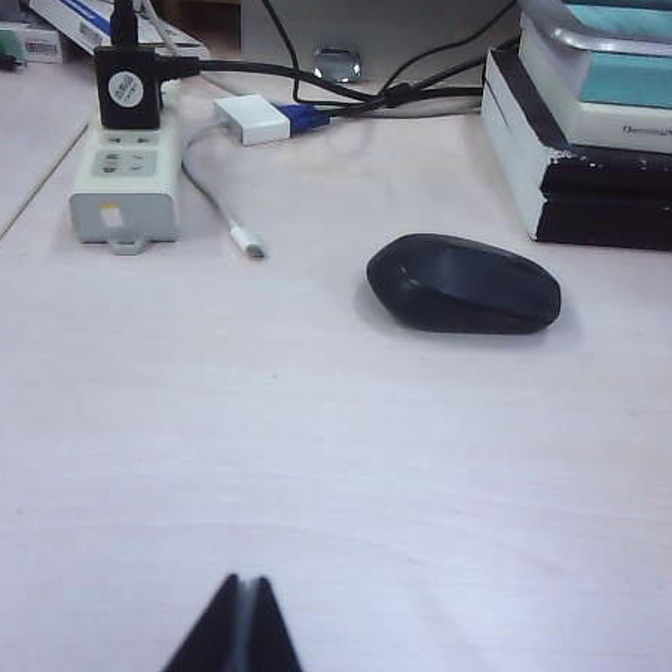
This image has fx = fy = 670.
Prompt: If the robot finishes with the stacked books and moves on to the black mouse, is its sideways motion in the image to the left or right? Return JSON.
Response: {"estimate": "left"}

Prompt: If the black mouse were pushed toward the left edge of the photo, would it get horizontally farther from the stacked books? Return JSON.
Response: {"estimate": "yes"}

